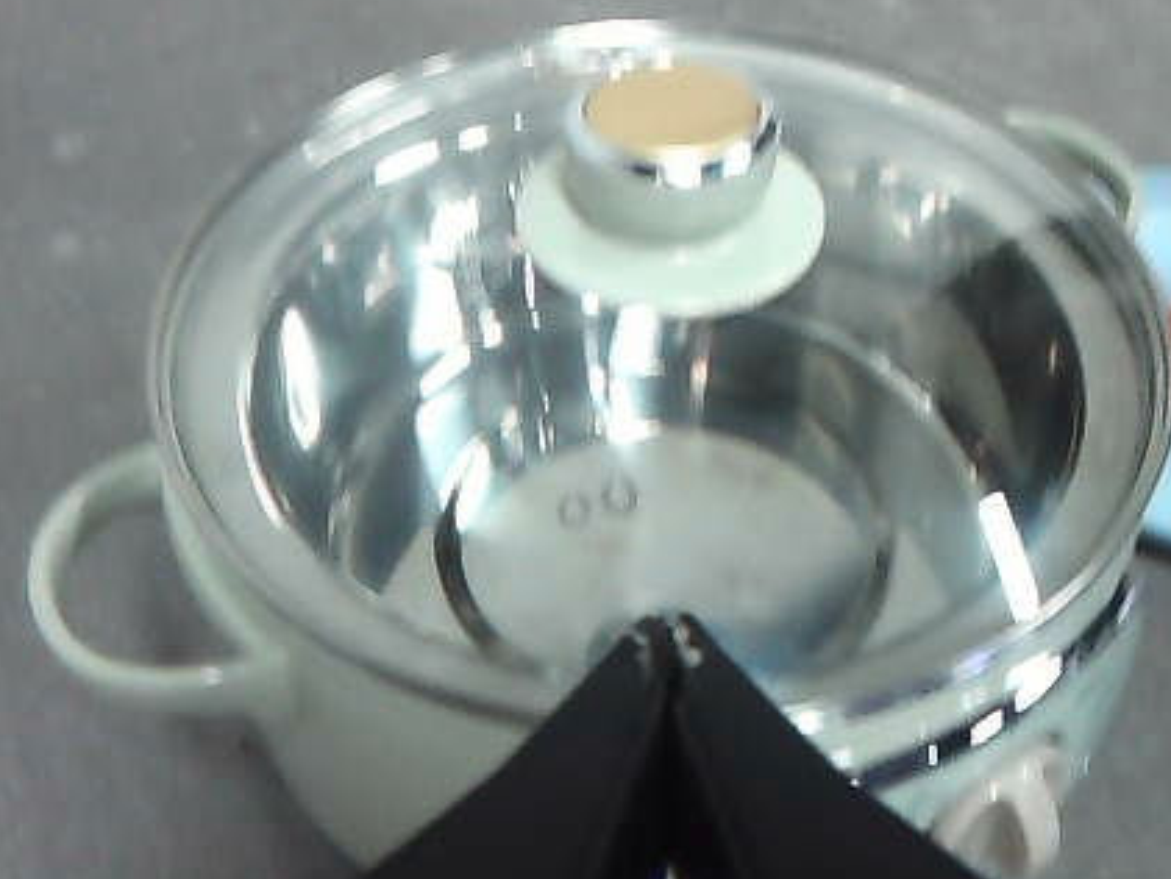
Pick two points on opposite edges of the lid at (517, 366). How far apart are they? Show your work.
Actual size ≈ 23.8 cm
Opposite edges: (154, 360), (1169, 379)
Apparent size = √((1169 - 154)² + (379 - 360)²) = 1015 px
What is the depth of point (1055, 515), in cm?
28.1
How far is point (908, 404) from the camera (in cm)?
41.0
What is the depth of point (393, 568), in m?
0.37
